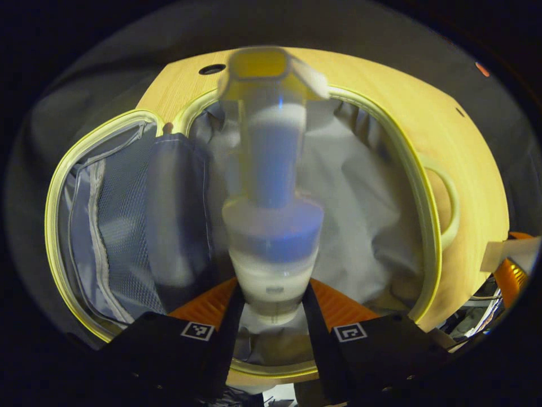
Tell me how far into the scene the spot at (132, 169) sits, measured from the camera. Measure in metres.
0.152 meters
Tell me how far into the scene the spot at (193, 204) sits, measured from the camera. Measure in metres.
0.133 meters
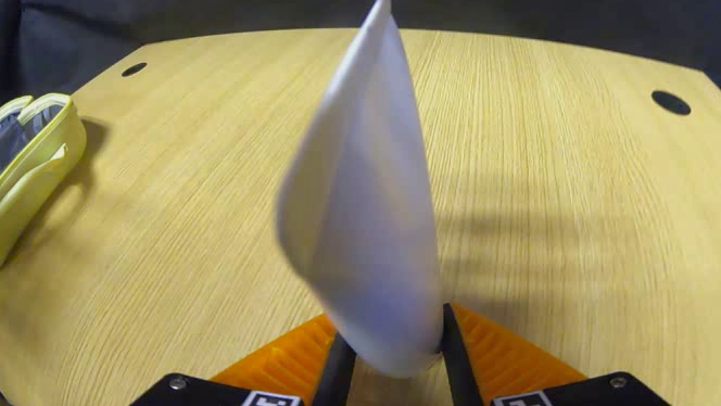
Tell me how far into the scene the spot at (558, 252) sits, measured from the camera. Measure in metres.
0.191 meters
Tell me how far into the scene the light wooden table at (565, 216) sits, measured from the camera. Measure in metres.
0.207 meters
